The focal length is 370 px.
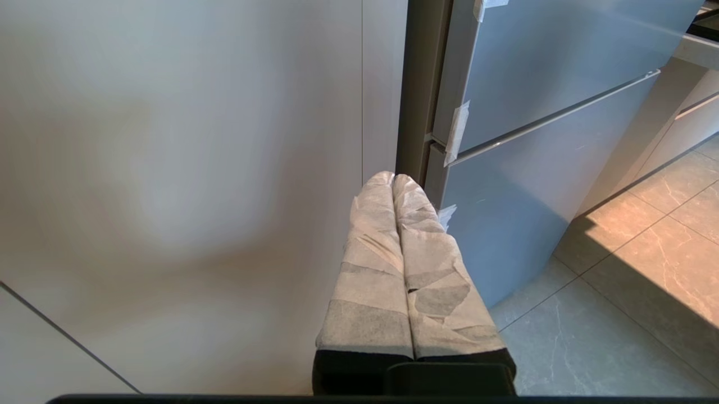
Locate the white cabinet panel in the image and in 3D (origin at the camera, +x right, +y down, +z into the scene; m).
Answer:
[179, 169], at (-0.201, -0.042, 0.412)

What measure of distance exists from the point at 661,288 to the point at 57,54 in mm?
1732

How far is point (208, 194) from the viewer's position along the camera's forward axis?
0.451m

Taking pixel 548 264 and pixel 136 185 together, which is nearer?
pixel 136 185

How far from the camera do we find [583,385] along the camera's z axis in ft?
3.592

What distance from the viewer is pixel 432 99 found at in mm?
533

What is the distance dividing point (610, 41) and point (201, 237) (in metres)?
0.698

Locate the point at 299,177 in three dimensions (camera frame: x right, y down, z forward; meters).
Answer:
(-0.085, -0.041, 0.519)

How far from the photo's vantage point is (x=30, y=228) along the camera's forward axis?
0.364 meters

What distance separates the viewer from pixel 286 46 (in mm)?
396

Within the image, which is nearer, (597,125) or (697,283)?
(597,125)

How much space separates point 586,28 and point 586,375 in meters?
1.040

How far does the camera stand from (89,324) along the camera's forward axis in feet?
1.547

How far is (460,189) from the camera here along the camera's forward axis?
0.626 meters

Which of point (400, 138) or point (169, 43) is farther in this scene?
point (400, 138)

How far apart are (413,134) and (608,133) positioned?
0.551 metres

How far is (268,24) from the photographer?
37.2 centimetres

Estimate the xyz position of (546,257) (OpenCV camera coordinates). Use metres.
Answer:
(0.628, 0.172, 1.226)
